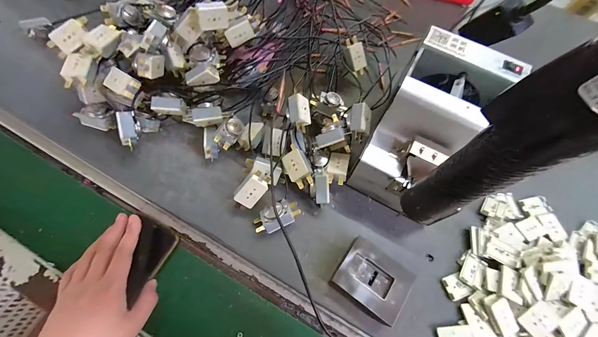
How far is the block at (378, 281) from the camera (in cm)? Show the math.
Opposite edges: (344, 257), (404, 302)
True span ≈ 9.1 cm
Span in pixels = √((404 − 344)² + (302 − 257)²) = 75 px
Focal length ≈ 260 px
Depth = focal length × true span / span in pixels = 260 × 9.1 / 75 = 31.5 cm
